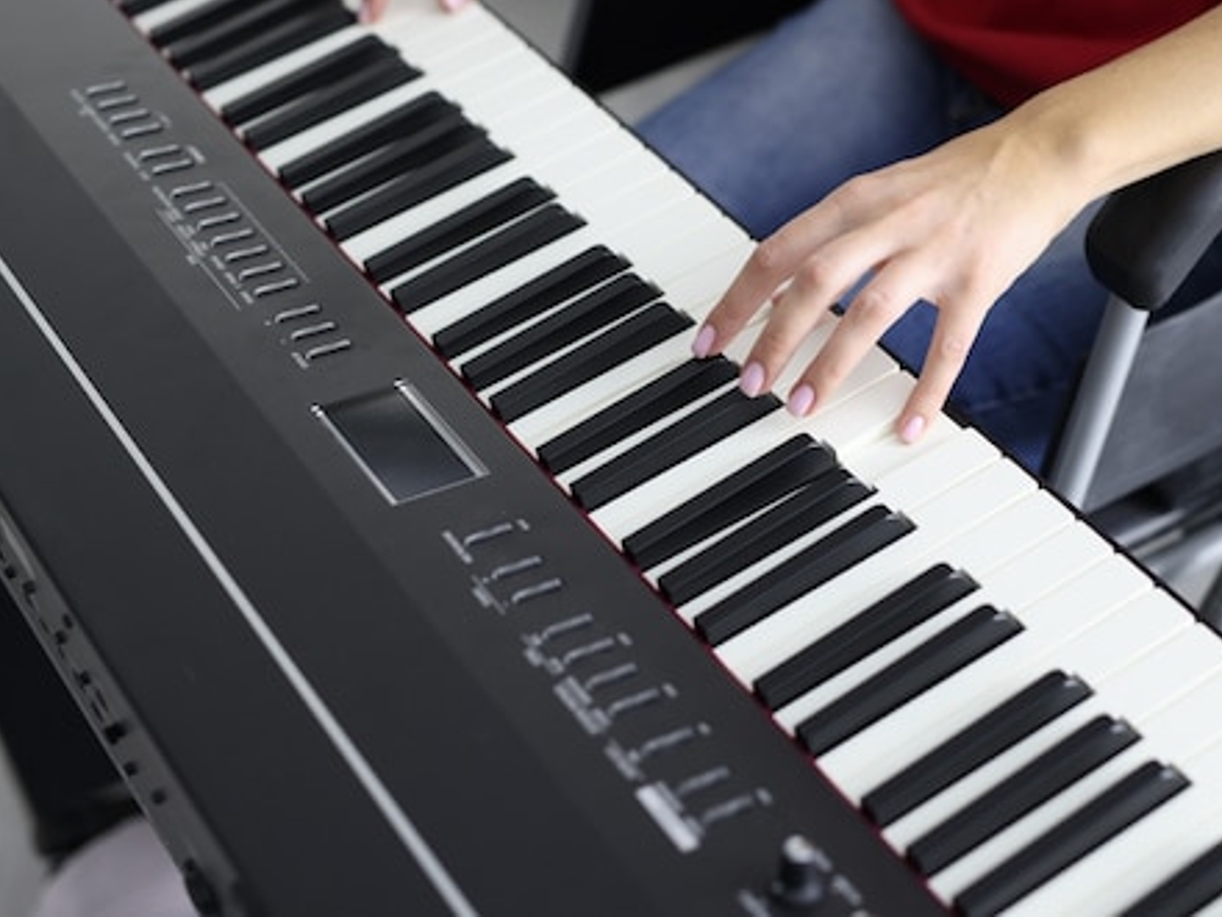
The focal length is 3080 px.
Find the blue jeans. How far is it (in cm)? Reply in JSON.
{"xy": [856, 129], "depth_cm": 157.1}
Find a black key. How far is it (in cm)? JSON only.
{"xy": [1023, 793], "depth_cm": 108.1}
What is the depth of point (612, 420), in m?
1.22
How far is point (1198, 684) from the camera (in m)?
1.11
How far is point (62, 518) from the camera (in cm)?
117.3
